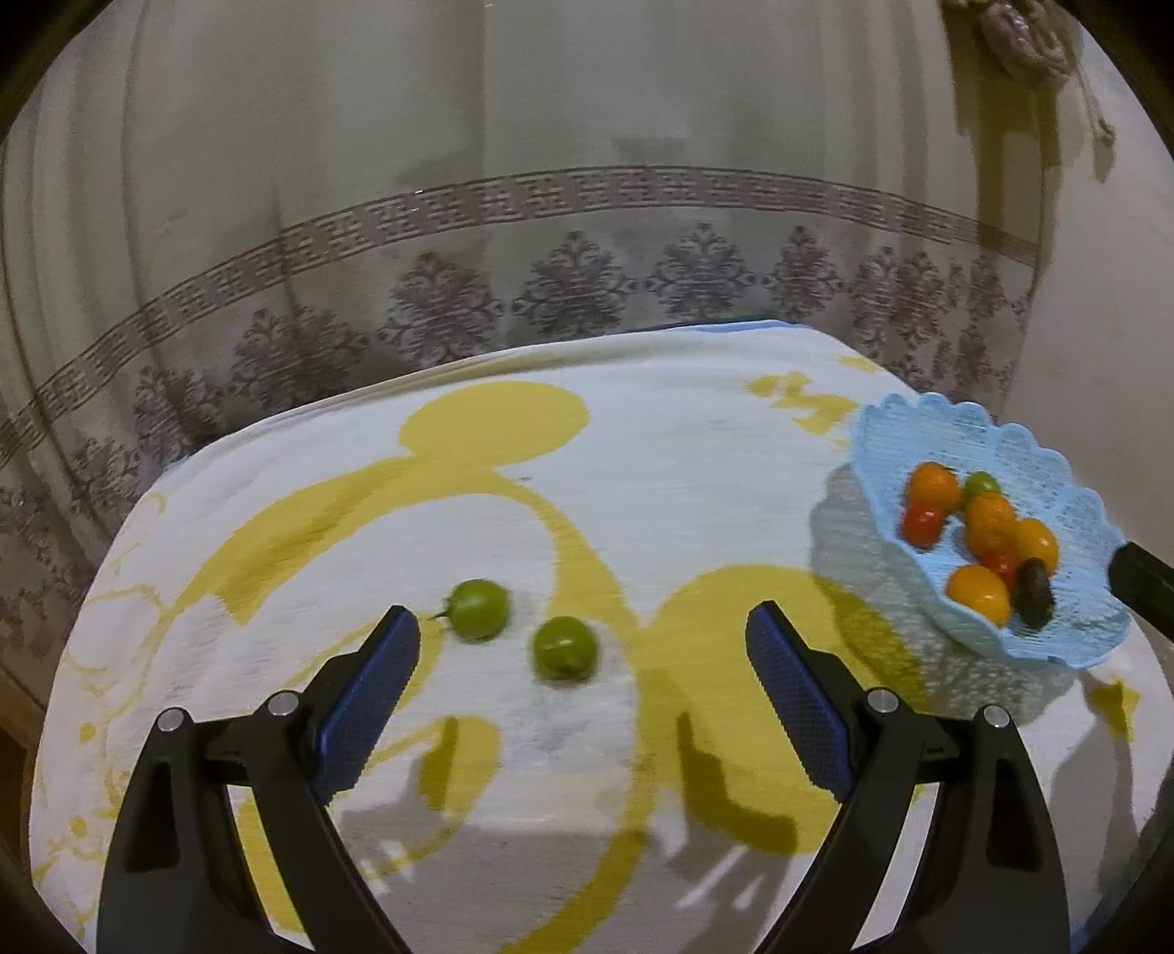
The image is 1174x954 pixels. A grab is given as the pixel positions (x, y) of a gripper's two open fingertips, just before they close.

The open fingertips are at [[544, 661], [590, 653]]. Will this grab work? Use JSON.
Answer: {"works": false, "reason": "too_narrow"}

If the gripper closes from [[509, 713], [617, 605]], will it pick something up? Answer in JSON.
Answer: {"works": true}

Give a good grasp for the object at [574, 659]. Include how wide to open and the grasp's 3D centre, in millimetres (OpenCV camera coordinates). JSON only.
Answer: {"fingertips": [[511, 669], [623, 645]], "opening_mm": 51, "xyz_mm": [-7, 76, 189]}

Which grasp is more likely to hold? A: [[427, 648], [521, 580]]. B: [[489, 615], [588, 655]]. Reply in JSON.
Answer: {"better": "A", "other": "finger_hits_object"}

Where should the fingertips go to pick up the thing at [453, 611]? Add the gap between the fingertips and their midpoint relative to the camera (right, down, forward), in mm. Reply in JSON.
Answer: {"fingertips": [[462, 575], [501, 663]], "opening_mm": 57, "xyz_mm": [-49, 64, 208]}

